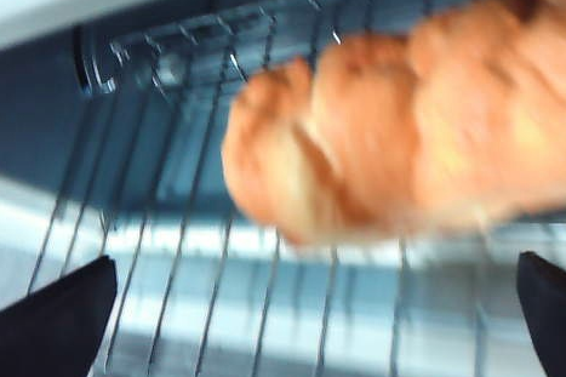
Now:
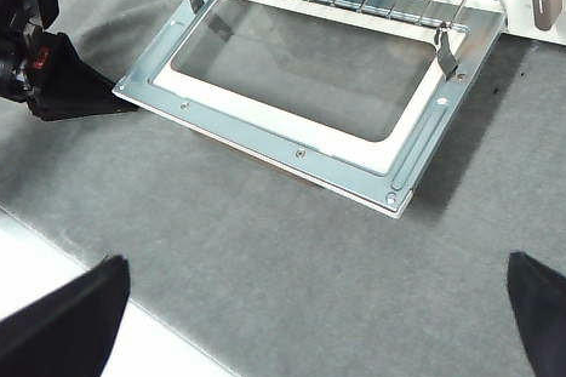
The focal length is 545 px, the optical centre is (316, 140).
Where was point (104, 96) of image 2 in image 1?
out of view
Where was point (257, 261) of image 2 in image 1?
out of view
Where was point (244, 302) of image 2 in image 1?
out of view
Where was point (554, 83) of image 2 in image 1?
out of view
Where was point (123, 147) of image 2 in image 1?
out of view
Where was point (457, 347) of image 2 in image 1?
out of view
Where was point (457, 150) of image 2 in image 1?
out of view
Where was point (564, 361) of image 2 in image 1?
on the gripper
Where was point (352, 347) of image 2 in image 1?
out of view
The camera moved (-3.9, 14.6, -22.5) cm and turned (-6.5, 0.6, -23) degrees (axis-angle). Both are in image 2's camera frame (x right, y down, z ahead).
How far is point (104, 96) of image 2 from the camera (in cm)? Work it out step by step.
Match in image 1: out of view, so can't triangulate
Depth ≈ 49.6 cm
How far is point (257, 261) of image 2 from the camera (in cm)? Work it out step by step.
Match in image 1: out of view, so can't triangulate
Depth ≈ 39.2 cm
